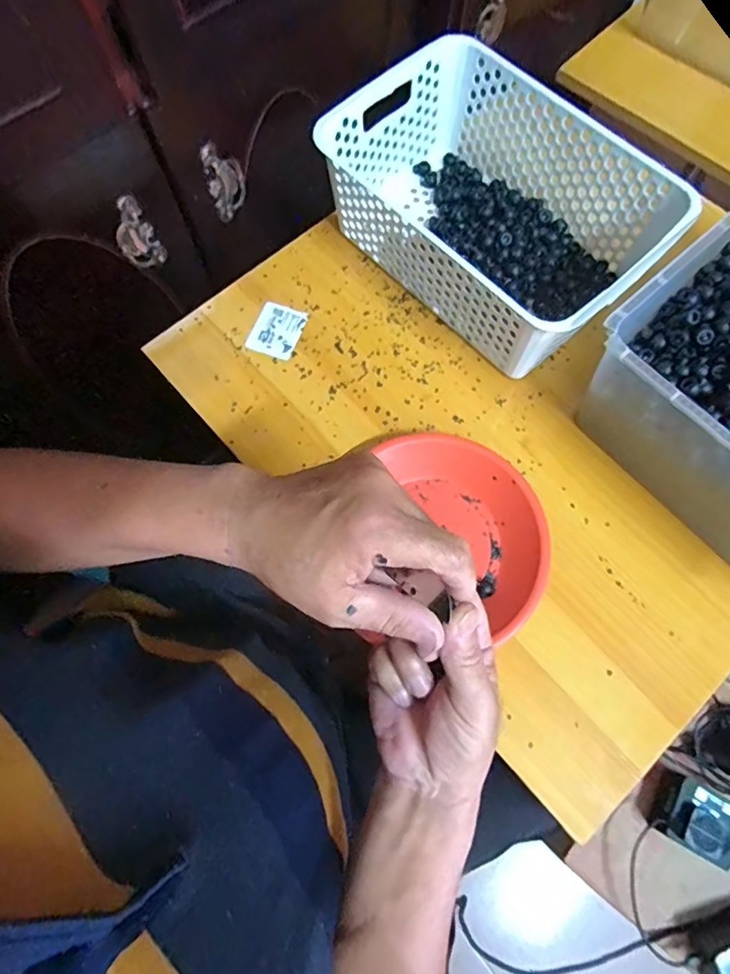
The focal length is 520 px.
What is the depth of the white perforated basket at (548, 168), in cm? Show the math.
Opposite edges: (366, 85), (617, 299)
Physical size ≈ 32.8 cm
Size in pixels = √((617 − 366)² + (299 − 85)²) = 330 px
Distance from the camera = focal length × physical size / size in pixels = 520 × 32.8 / 330 = 51.7 cm
